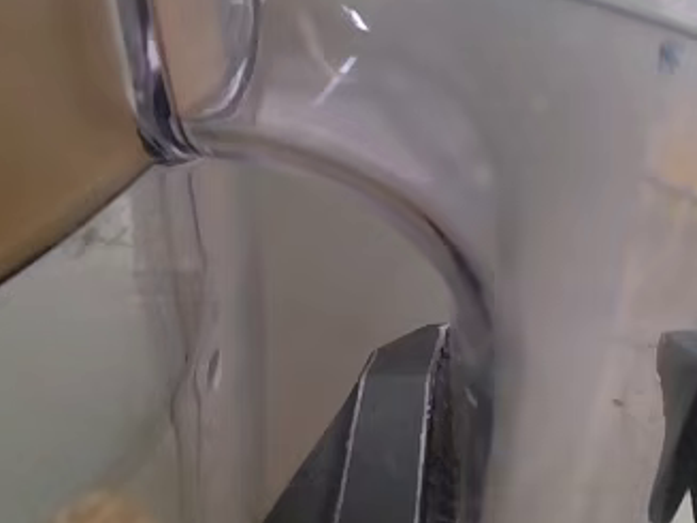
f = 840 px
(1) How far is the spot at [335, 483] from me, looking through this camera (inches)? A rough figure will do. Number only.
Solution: 3
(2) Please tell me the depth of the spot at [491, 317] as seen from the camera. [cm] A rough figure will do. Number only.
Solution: 9
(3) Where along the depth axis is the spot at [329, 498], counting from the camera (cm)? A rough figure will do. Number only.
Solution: 7
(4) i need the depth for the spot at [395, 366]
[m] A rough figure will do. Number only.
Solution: 0.08
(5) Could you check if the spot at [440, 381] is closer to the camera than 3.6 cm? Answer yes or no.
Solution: No.
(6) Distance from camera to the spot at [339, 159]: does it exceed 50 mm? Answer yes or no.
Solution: Yes.
